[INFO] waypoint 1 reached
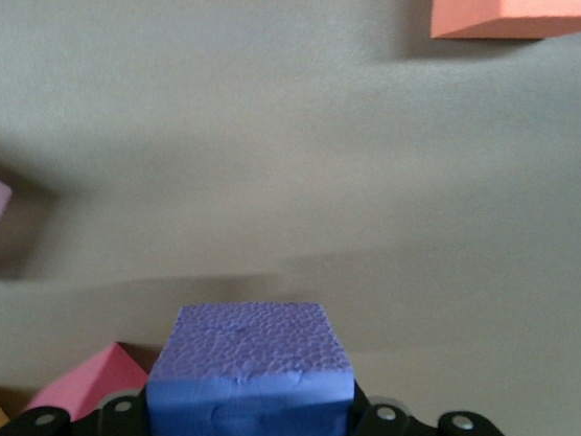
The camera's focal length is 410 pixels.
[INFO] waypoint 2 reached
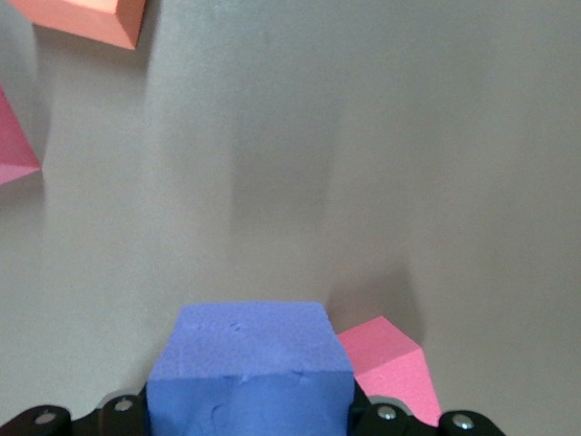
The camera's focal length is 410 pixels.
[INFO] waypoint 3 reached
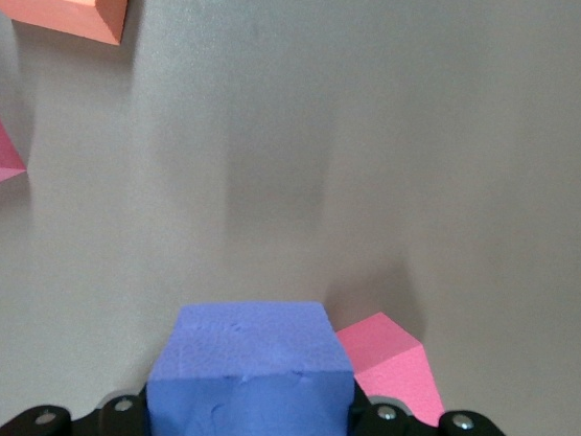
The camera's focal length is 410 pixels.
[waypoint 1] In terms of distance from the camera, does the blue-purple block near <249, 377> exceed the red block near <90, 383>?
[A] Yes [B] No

B

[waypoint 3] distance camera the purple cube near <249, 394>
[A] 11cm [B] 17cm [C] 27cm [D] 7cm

A

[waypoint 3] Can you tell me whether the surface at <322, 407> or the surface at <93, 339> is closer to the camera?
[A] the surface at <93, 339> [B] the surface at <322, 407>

B

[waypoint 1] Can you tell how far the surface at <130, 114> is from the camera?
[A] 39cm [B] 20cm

B

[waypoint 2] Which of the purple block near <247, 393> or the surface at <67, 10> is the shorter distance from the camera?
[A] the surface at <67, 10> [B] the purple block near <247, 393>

B

